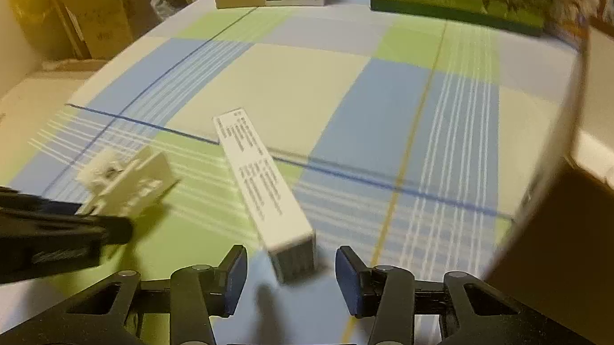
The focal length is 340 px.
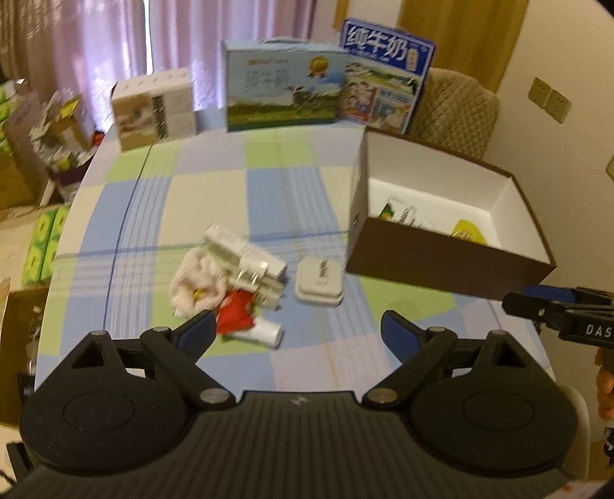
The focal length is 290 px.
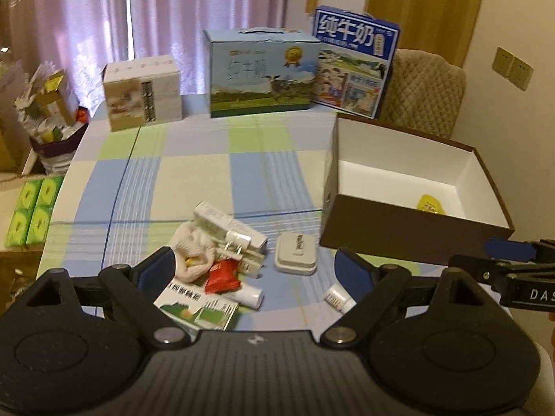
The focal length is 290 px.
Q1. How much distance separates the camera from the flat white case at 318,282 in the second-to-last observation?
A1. roughly 36.3 centimeters

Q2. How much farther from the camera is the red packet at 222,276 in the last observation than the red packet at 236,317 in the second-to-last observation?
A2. 5.5 centimeters

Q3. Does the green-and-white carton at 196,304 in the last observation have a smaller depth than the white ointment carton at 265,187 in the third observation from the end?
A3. no

